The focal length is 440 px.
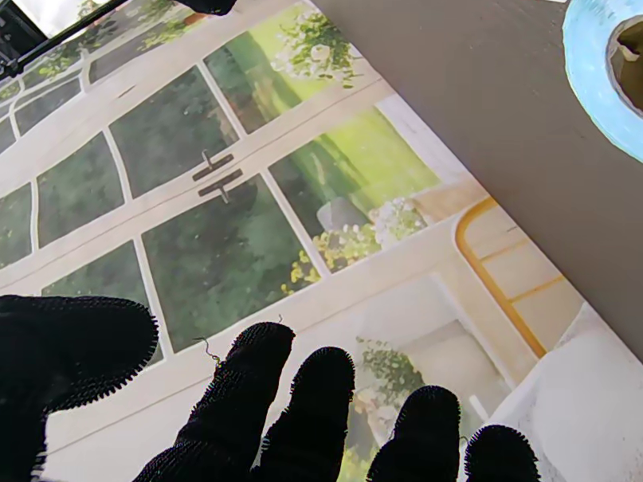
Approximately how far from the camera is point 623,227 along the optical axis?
0.36m

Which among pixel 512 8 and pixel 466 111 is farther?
pixel 466 111

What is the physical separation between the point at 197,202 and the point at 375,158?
0.26 m

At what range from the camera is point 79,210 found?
0.68 m

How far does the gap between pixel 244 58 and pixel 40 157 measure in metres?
0.43

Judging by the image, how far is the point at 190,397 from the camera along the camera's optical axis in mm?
460

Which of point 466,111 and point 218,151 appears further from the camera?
point 218,151

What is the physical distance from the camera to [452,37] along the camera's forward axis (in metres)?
0.43

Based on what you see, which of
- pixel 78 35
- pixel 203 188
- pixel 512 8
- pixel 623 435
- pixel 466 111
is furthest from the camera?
pixel 78 35

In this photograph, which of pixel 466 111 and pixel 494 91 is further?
pixel 466 111

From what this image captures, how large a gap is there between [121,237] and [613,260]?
0.58 metres

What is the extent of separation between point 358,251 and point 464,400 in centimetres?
19.1

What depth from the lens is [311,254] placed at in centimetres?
53.4

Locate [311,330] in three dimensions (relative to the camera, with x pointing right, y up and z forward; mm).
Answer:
(-12, -99, 482)

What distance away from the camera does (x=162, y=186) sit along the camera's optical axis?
65.4 centimetres

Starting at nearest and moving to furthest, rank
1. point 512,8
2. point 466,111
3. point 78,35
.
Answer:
point 512,8 < point 466,111 < point 78,35

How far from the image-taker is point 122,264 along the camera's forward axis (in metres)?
0.59

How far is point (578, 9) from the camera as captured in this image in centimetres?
19.2

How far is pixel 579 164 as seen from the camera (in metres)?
0.36

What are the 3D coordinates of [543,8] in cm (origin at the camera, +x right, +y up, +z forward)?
(13.8, 14.7, 30.8)

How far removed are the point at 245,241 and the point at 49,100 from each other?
2.091 ft

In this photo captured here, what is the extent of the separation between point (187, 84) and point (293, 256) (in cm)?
43.3

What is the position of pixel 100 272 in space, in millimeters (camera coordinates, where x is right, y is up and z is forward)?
(-326, -46, 601)
